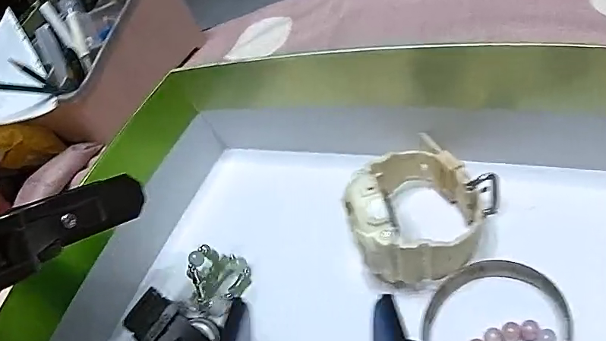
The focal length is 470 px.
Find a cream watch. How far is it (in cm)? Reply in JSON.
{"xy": [395, 261], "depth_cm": 18.6}
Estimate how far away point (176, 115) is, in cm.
28.0
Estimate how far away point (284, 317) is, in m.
0.22
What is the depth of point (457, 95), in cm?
20.2
